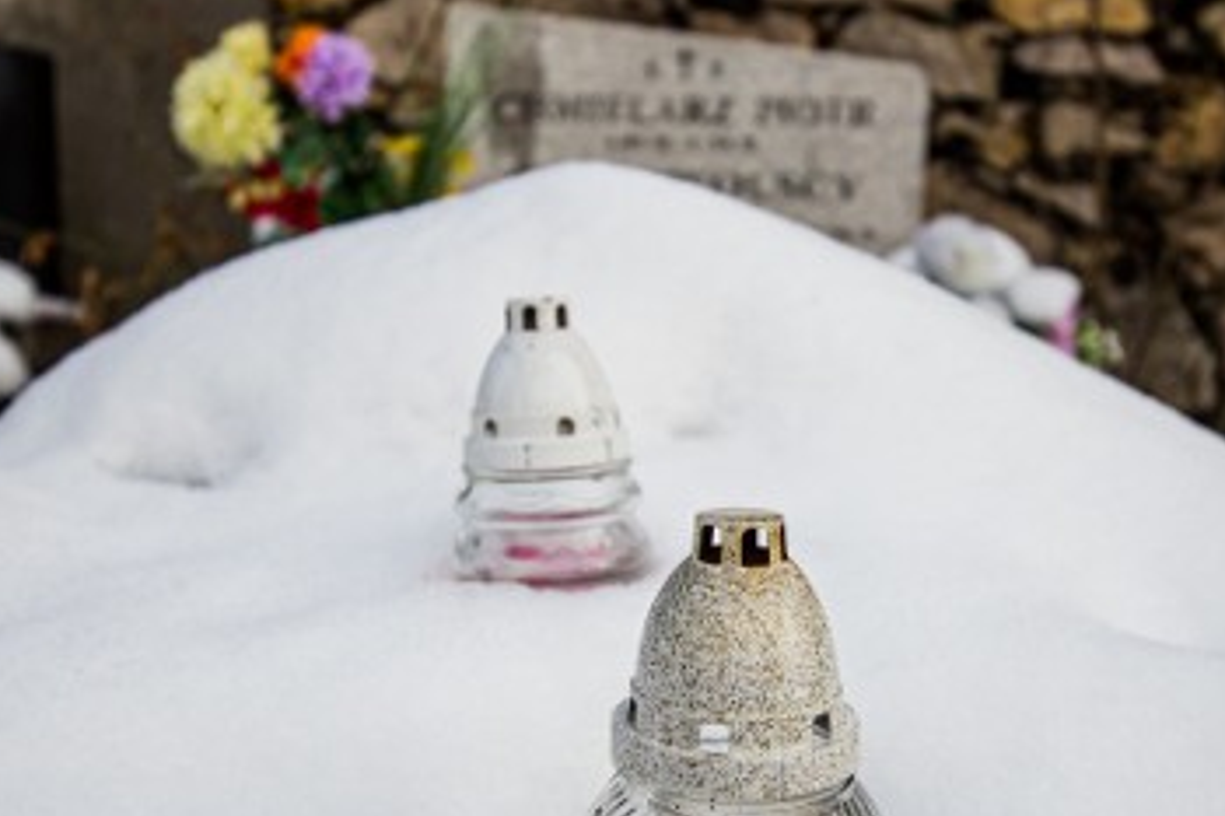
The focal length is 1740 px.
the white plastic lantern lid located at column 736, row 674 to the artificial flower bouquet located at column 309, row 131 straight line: 5 feet.
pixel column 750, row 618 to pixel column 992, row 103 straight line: 7 feet.
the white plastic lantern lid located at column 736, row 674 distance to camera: 2 feet.
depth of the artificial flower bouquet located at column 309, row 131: 6 feet.
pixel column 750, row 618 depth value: 2 feet.
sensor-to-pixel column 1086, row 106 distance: 8 feet.
